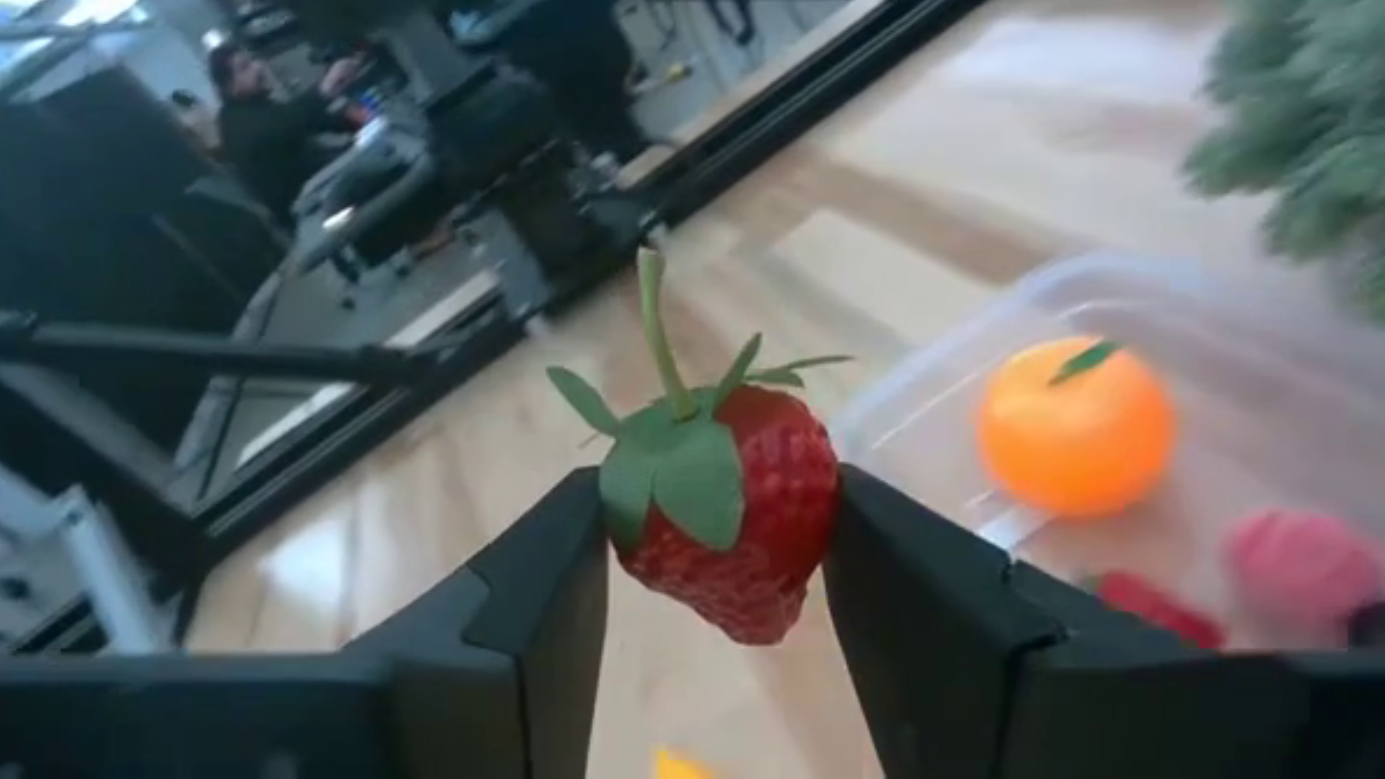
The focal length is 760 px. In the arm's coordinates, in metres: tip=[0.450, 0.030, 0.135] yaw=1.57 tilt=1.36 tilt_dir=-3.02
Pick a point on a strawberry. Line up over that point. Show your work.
Strawberry: at (730, 507)
Spot straight below the gripper: (715, 492)
Error right in the image ~ 0.006 m
Error up in the image ~ -0.017 m
Image right, in the arm's axes = (cos(yaw), sin(yaw)) = (cos(1.57), sin(1.57)) = (0.001, 1.000)
Image up, in the arm's axes = (-sin(yaw), cos(yaw)) = (-1.000, 0.001)
Move = error right * image right + error up * image up = 0.006 * (0.001, 1.000) + (-0.017) * (-1.000, 0.001) = (0.017, 0.006) m
New position = tip + move = (0.450, 0.030) + (0.017, 0.006) = (0.467, 0.036) m
Distance to move = sqrt(0.017**2 + 0.006**2) = 0.018 m
Lined up to begin with (within 0.02 m)? 0.018 < 0.02, so yes
